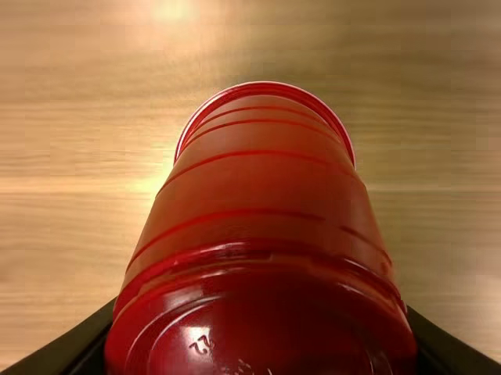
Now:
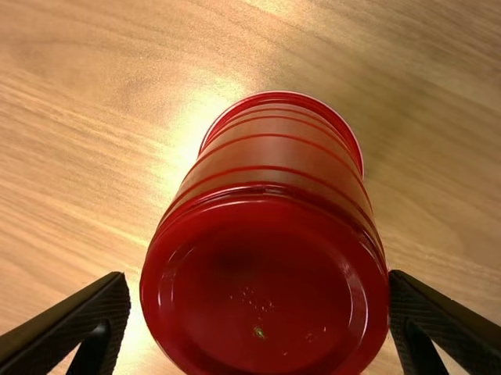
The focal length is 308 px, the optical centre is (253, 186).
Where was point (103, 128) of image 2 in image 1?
out of view
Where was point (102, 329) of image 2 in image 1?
on the gripper
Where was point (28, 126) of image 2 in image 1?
out of view
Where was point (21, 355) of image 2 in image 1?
on the gripper
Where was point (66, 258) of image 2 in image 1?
out of view
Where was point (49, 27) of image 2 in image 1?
out of view
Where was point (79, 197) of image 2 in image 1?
out of view
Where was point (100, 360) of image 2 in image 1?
on the gripper
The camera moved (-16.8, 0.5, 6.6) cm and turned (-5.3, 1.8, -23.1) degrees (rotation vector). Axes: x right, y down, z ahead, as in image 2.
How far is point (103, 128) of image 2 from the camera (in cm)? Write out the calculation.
Same point in image 1: out of view, so can't triangulate
Estimated depth ≈ 18.0 cm
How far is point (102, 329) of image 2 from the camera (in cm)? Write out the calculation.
Same point in image 1: it moves with the camera, so can't triangulate
Estimated depth ≈ 6.8 cm
